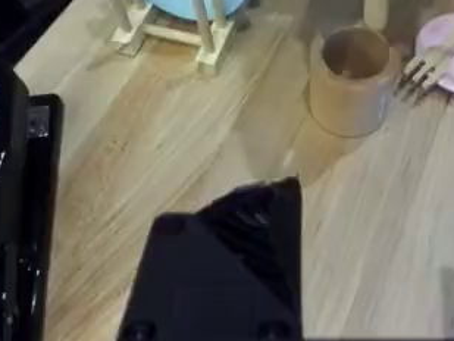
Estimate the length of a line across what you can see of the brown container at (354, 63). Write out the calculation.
True size ≈ 5.4 cm
Edges: (310, 72), (392, 90)
Size in the image = √((392 - 310)² + (90 - 72)²) = 84 px
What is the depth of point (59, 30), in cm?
43.1
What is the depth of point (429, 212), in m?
0.352
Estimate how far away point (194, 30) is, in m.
0.428
